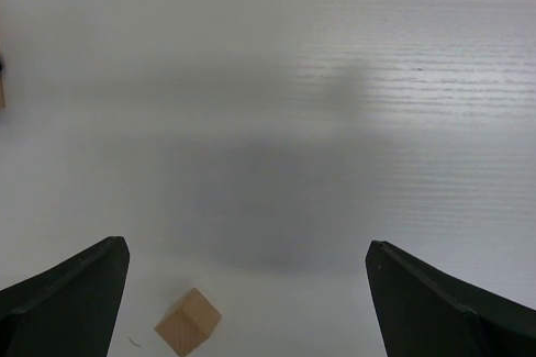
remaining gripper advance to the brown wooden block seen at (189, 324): 4 centimeters
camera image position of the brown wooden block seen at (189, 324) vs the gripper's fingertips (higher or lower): lower
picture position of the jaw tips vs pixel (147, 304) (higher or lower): higher
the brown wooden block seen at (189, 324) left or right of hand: left
